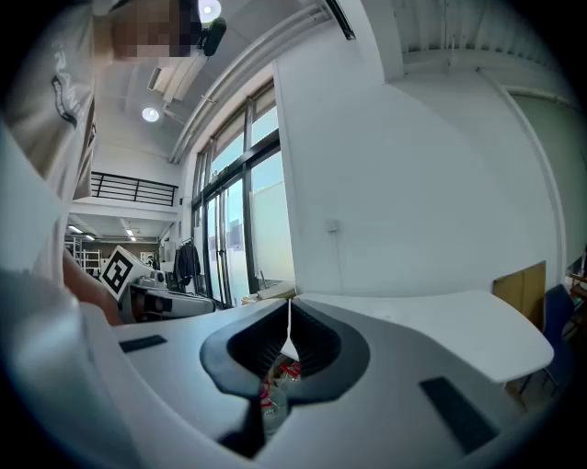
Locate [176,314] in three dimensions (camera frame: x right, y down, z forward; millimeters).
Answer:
(-168, 116, 146)

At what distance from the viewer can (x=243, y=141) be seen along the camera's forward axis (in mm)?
2323

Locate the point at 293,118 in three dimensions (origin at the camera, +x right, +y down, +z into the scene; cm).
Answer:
(0.9, -124.9, 122.4)

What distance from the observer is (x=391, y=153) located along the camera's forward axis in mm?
730

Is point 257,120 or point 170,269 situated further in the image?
point 170,269

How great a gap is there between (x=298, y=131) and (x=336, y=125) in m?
0.40

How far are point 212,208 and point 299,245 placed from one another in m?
2.80

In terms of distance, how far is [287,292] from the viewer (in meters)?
1.03

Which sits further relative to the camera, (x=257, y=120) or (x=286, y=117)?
(x=257, y=120)

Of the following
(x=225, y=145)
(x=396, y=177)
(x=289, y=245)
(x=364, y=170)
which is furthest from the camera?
(x=225, y=145)

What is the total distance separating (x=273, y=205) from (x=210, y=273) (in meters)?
2.41

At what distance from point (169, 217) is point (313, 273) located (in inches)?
221.14

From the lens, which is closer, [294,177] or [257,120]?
[294,177]

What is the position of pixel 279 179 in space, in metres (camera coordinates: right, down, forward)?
(-0.190, -0.733, 1.767)

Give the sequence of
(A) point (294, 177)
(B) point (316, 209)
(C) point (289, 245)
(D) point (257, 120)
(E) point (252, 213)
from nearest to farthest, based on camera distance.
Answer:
(B) point (316, 209)
(A) point (294, 177)
(C) point (289, 245)
(E) point (252, 213)
(D) point (257, 120)

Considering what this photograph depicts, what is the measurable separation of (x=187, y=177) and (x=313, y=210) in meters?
4.80

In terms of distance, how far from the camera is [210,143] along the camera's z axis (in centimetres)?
357.2

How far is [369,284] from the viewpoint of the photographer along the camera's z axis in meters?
0.81

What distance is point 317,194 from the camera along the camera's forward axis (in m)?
1.06

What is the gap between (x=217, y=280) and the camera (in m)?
2.66

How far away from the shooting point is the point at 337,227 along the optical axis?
3.142 feet

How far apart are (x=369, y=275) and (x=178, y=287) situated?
462.3cm

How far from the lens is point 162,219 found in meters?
3.87
